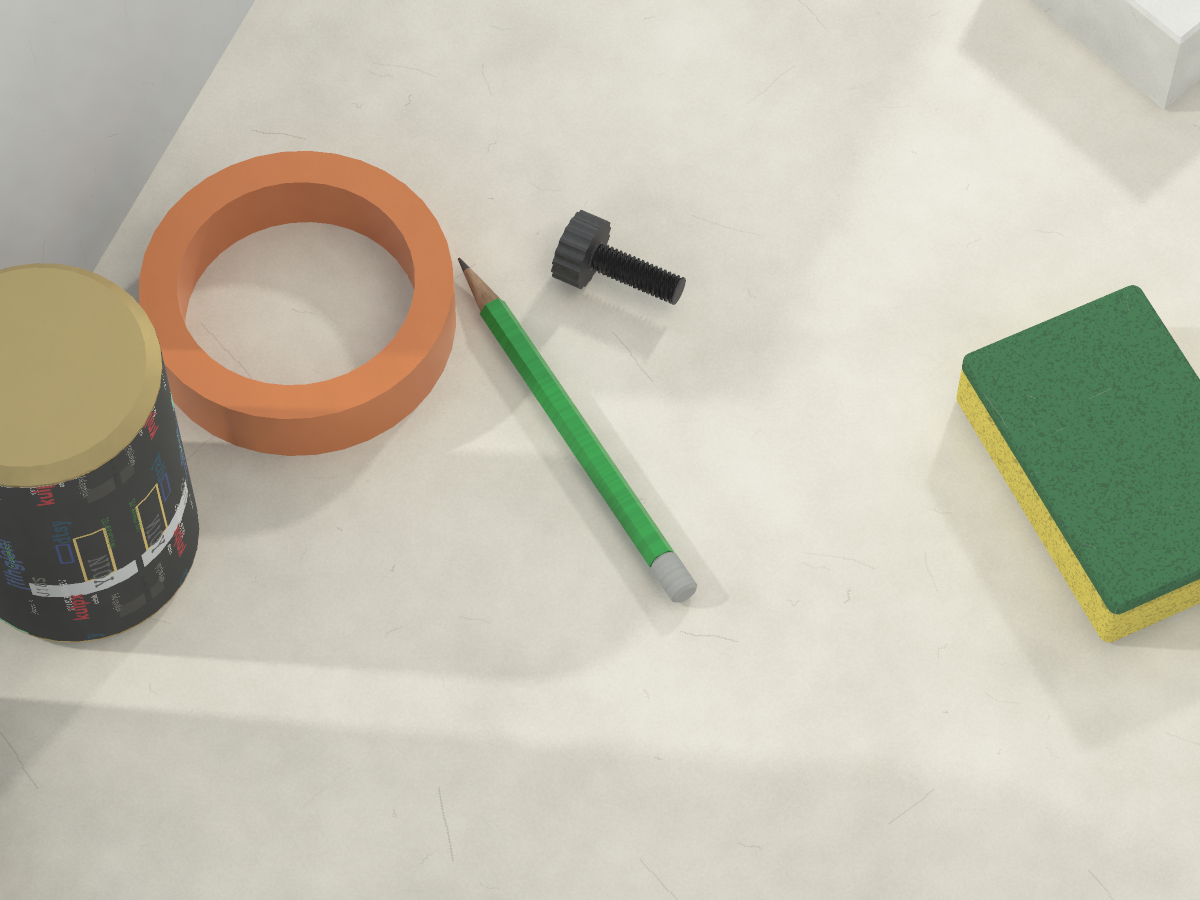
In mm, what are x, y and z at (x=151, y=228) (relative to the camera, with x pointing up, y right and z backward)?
(73, -148, -1133)

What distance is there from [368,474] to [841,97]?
0.212 metres

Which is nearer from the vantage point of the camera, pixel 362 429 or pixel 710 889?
pixel 710 889

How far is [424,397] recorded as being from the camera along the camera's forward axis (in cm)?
110.1

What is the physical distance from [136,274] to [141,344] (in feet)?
0.475

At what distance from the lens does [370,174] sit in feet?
3.655

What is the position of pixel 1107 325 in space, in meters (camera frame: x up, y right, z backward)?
(0.039, 0.160, -1.083)

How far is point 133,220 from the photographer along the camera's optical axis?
1.134m

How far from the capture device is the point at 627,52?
3.827 ft

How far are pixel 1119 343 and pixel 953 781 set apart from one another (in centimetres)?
15.2

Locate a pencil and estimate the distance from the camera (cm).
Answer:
(582,441), 108.4 cm

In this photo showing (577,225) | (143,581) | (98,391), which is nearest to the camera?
(98,391)

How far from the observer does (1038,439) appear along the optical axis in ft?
3.488

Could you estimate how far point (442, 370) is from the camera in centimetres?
110.5

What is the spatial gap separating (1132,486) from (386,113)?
285 mm

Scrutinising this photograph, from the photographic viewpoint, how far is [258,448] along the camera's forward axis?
1.090 metres

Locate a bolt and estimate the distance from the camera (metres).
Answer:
[595, 255], 1.109 metres

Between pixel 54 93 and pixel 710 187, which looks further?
pixel 710 187

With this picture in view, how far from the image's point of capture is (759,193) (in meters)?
1.139
